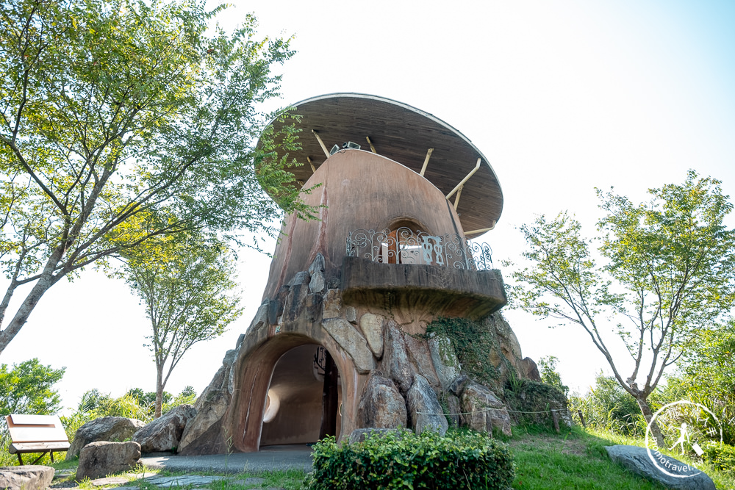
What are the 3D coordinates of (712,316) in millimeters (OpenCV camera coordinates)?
(9962, 2058, 10539)

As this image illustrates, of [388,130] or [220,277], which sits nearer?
[388,130]

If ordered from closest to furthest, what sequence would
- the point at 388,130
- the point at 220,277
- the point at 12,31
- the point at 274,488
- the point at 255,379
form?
the point at 274,488, the point at 12,31, the point at 255,379, the point at 388,130, the point at 220,277

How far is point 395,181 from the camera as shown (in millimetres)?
10961

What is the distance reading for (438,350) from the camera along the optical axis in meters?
7.88

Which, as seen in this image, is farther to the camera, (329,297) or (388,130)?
(388,130)

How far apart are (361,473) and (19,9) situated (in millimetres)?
8611

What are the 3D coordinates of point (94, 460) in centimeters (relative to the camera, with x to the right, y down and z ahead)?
(-418, 329, 558)

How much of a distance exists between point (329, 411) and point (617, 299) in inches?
376

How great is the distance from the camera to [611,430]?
40.1 feet

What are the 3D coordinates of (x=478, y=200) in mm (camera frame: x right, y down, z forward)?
(4659, -1876, 15273)

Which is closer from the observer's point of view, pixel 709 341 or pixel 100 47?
pixel 100 47

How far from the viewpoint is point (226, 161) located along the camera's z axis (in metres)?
7.61

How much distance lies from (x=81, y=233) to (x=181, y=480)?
5052 millimetres

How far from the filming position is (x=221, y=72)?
7.72 meters

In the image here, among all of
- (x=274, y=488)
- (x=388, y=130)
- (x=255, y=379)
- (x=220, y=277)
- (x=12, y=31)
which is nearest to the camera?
(x=274, y=488)

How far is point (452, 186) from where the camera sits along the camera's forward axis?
14.5m

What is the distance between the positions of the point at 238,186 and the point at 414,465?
21.2ft

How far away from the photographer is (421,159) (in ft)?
44.4

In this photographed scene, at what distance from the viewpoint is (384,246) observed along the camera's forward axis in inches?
382

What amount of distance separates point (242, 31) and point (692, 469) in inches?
435

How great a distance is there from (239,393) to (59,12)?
8152 millimetres

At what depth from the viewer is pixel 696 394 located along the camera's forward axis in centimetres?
960
